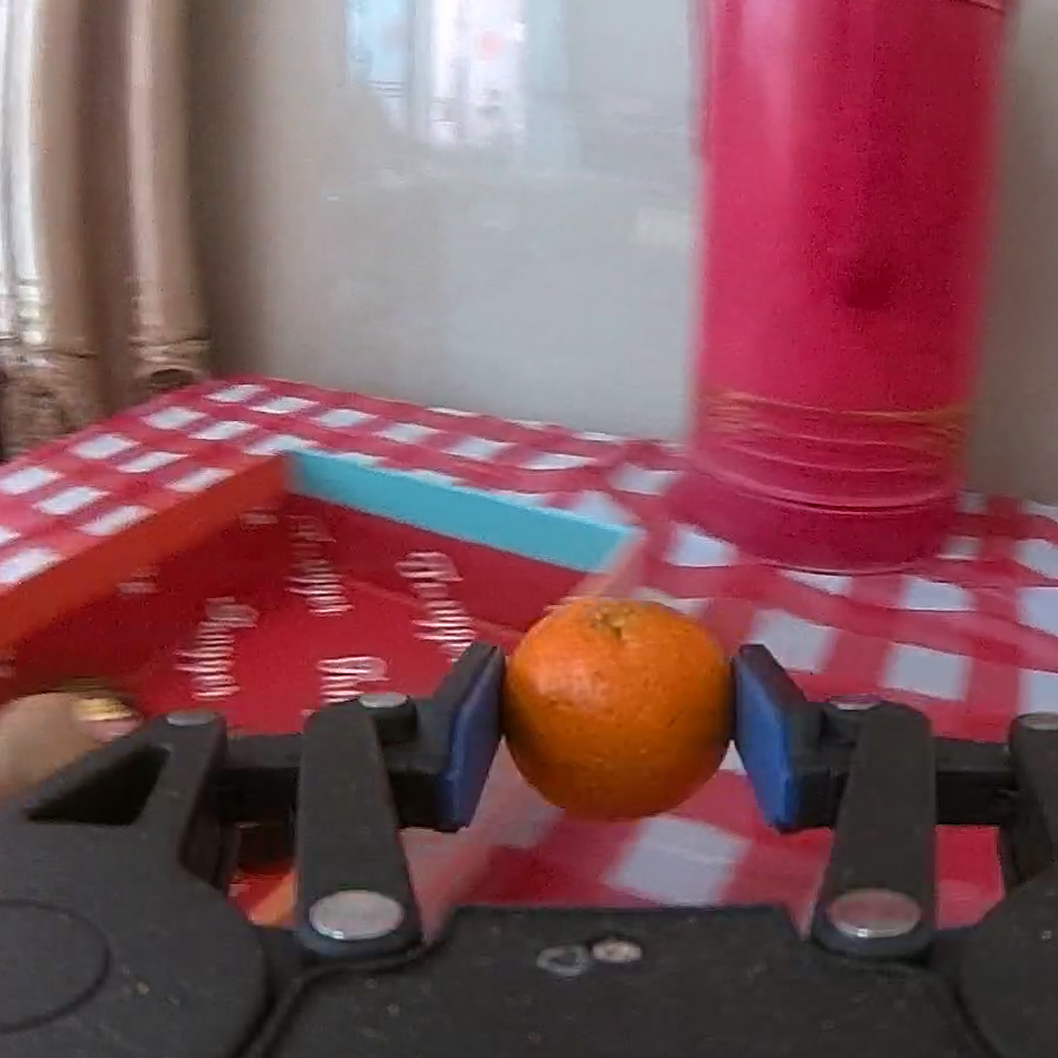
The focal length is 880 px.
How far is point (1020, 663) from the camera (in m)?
0.320
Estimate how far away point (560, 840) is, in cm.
23.9
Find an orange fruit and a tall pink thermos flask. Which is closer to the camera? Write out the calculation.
Orange fruit: at (617, 690), depth ≈ 11.0 cm
Tall pink thermos flask: at (801, 148), depth ≈ 33.8 cm
Compare the depths: 11.0 < 33.8
Answer: orange fruit
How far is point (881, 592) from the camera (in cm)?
37.3
